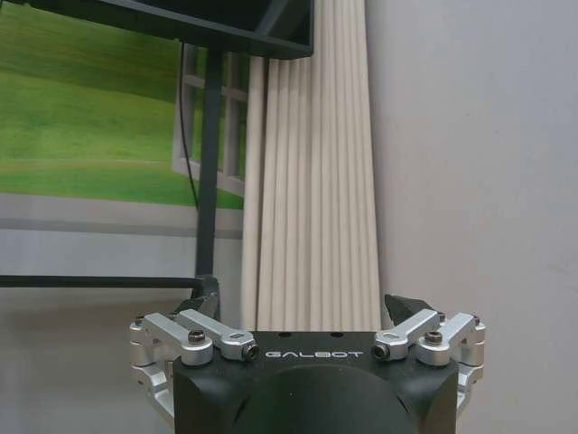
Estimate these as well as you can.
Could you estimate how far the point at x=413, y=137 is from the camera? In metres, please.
0.889 metres

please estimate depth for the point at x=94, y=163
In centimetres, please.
89.8 centimetres

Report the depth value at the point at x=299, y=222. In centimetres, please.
89.9 centimetres

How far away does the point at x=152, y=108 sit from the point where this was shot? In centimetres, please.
96.4 centimetres

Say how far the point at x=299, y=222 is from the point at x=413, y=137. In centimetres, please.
35.9 centimetres

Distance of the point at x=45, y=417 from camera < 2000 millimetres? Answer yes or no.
Yes

